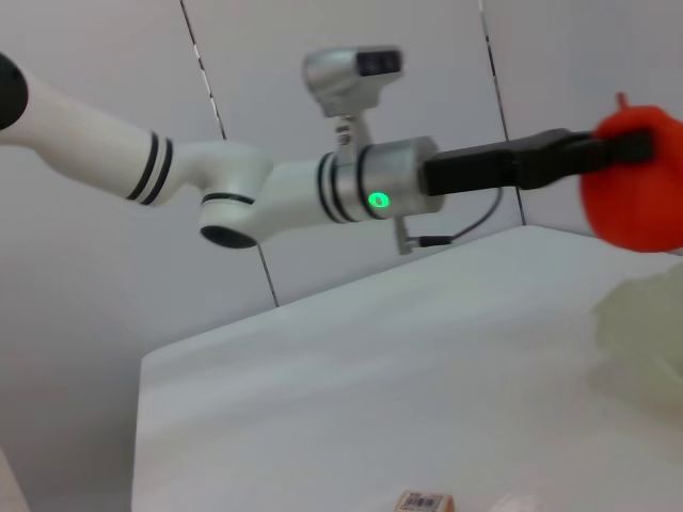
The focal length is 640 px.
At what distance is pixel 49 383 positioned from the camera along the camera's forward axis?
86.0cm

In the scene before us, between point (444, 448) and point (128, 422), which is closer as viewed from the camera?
point (444, 448)

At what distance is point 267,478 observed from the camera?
0.495m

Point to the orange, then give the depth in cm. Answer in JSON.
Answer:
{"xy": [636, 180], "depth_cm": 42.2}

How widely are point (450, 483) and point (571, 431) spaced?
9.4cm

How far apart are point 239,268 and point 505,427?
52.4cm

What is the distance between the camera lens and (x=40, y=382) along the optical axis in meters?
0.856

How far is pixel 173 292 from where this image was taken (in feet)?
2.925

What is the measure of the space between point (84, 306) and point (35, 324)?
0.063 m

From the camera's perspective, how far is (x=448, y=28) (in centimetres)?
93.6

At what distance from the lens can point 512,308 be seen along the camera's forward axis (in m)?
0.703

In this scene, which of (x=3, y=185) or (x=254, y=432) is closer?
(x=254, y=432)

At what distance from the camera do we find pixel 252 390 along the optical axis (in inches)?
26.10

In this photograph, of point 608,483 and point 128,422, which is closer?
point 608,483

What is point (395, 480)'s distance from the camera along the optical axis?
17.68 inches

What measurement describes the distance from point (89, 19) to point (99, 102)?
0.326 ft

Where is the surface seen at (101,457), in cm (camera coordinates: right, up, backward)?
(-34.0, -27.5, -89.9)

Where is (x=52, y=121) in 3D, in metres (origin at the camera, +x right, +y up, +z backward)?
(-0.224, 0.104, -0.495)
